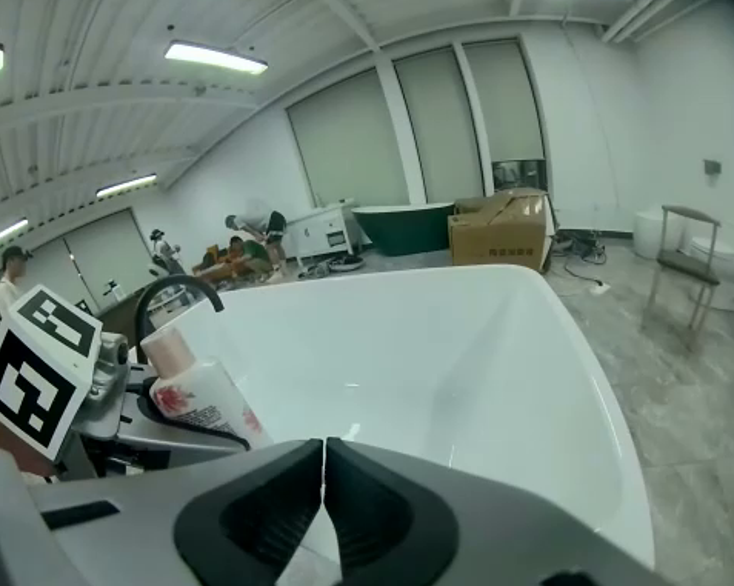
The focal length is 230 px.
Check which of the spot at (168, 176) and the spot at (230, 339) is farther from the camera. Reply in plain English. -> The more distant is the spot at (168, 176).
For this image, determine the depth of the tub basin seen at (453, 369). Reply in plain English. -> 0.78m or so.
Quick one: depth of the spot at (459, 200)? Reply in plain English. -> Looks like 2.70m.
